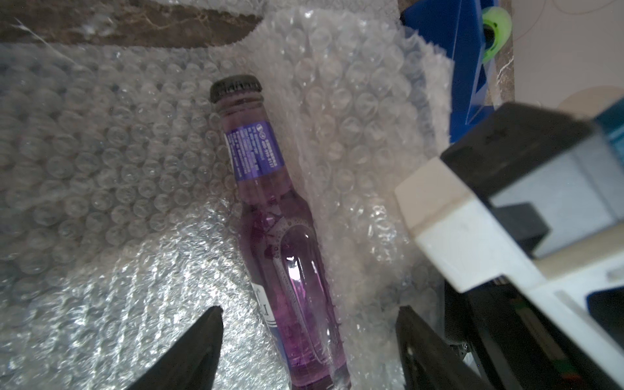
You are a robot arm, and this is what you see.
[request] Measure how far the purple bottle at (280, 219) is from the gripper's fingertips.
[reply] Right now, the purple bottle at (280, 219) is 45 millimetres from the gripper tips.
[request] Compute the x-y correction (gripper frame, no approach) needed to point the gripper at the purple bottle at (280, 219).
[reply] To center the purple bottle at (280, 219) on the tool axis, the gripper moves 15 millimetres left and 25 millimetres up.
